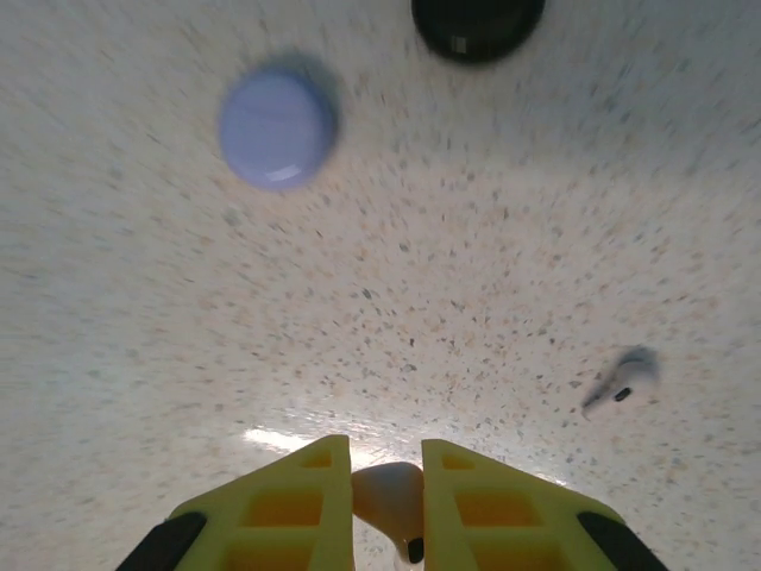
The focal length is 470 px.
Q1. Give me the width of the closed lilac round case seen at [277, 125], please.
A1. around 4.8 centimeters

Q2. Tell me the distance from the viewpoint to the pinkish-beige earbud seen at [390, 497].
A2. around 8.4 centimeters

Q3. How far does the camera sit from the closed lilac round case seen at [277, 125]?
A3. around 18.6 centimeters

Q4. Estimate the distance between the camera and the black round case seen at [478, 22].
A4. around 16.7 centimeters

